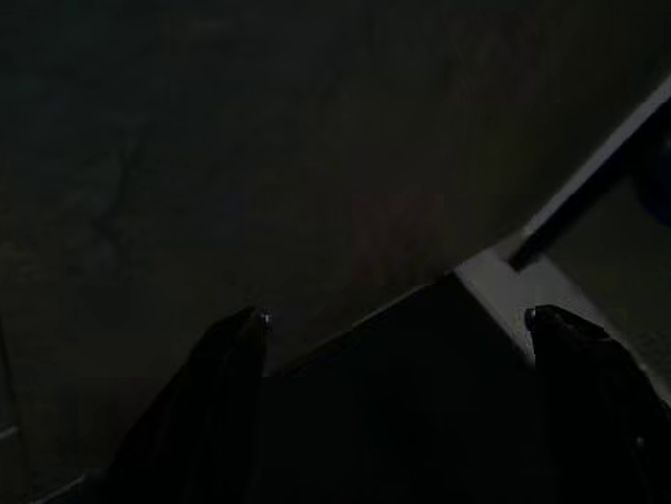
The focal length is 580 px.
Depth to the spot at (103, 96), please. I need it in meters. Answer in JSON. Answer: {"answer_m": 0.243}
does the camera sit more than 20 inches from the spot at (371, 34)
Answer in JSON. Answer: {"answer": false}
